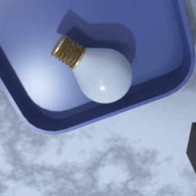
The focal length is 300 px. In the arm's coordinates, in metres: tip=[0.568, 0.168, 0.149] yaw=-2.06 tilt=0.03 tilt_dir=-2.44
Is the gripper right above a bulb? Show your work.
Bulb: pixel (96, 70)
Where the gripper would land: (64, 78)
Offset right in the image ~ 0.015 m
Offset up in the image ~ 0.015 m
Image right, in the arm's axes = (cos(yaw), sin(yaw)) = (cos(-2.06), sin(-2.06)) = (-0.470, -0.883)
Image up, in the arm's axes = (-sin(yaw), cos(yaw)) = (0.883, -0.470)
Move = offset right * image right + offset up * image up = 0.015 * (-0.470, -0.883) + 0.015 * (0.883, -0.470) = (0.006, -0.020) m
Target = tip + move = (0.568, 0.168) + (0.006, -0.020) = (0.574, 0.148) m
Distance to move = sqrt(0.006**2 + (-0.020)**2) = 0.021 m
Lined up (within 0.02 m)? 0.021 >= 0.02, so no
